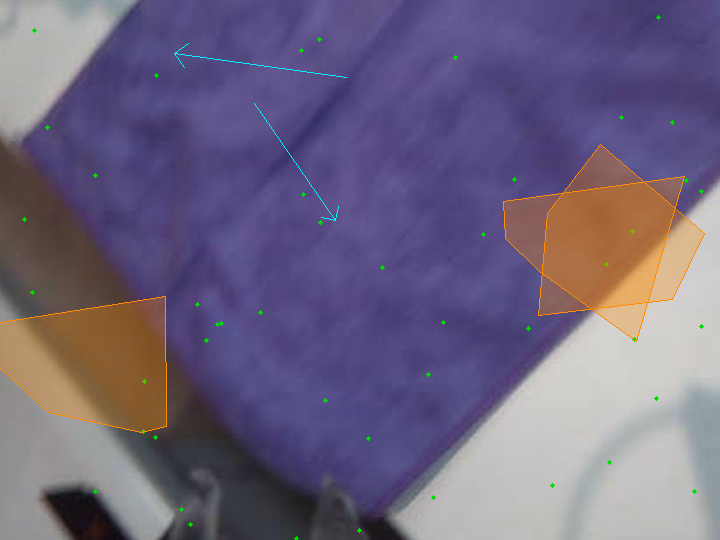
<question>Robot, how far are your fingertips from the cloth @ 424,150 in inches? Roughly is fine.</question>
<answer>11 in</answer>
